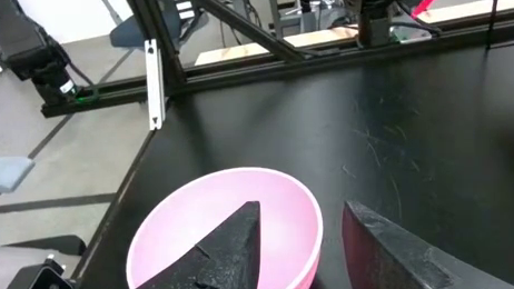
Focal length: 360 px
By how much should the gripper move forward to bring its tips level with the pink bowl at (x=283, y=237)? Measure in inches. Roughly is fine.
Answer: 7 in
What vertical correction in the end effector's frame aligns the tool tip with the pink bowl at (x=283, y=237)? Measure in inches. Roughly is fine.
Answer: down: 5 in
